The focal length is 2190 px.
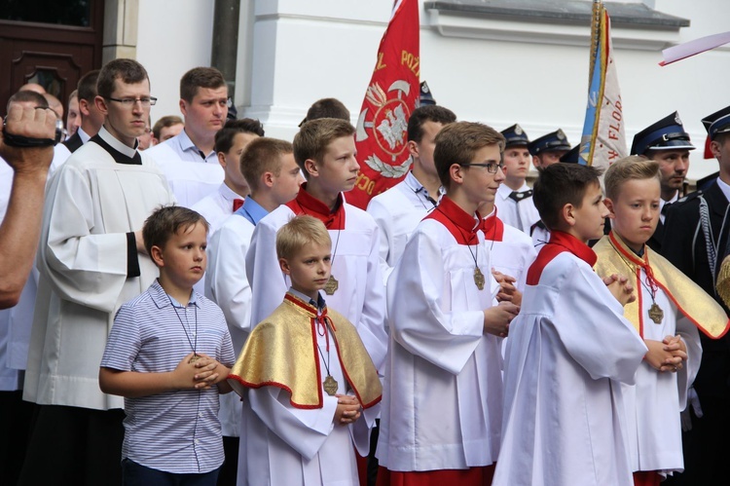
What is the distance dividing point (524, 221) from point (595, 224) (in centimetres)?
613

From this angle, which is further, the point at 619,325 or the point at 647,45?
the point at 647,45

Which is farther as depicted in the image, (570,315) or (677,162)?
(677,162)

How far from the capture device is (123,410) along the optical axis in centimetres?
1048

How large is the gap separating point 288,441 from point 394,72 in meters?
5.11

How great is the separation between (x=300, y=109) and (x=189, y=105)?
422 centimetres

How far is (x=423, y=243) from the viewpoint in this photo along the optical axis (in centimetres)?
943

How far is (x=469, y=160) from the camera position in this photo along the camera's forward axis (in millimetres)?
9752

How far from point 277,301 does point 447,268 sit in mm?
792

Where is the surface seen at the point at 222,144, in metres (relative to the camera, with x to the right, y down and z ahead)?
(-0.83, -0.57, 12.71)

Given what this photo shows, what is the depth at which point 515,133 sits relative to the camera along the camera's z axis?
55.2ft

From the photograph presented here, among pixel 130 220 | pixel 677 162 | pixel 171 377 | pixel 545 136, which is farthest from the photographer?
pixel 545 136

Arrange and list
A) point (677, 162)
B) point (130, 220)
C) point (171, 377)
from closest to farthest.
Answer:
1. point (171, 377)
2. point (130, 220)
3. point (677, 162)

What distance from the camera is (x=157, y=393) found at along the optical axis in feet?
28.7

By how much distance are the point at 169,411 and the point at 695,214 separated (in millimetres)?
3982

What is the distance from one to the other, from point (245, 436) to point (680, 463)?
204cm

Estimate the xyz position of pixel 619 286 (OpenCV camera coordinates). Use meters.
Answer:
(1.09, 0.19, 9.41)

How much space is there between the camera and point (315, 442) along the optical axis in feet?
29.5

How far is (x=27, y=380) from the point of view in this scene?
10689 millimetres

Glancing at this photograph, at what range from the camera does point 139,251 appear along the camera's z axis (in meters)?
10.5

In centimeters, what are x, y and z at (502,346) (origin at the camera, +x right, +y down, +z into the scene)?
(70, 53, 1121)

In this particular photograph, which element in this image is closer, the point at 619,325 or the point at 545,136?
the point at 619,325

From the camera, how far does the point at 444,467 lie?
9.45 metres
